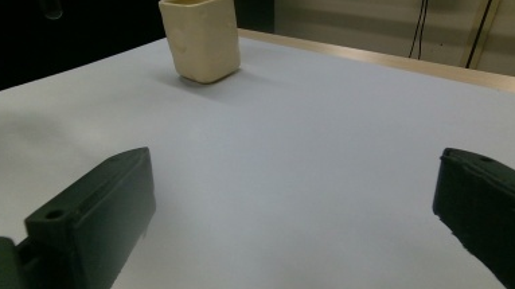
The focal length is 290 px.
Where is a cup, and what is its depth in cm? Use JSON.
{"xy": [196, 12], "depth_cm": 35.8}
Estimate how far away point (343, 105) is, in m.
0.34
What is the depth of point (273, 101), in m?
0.36
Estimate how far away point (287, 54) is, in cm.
49.1
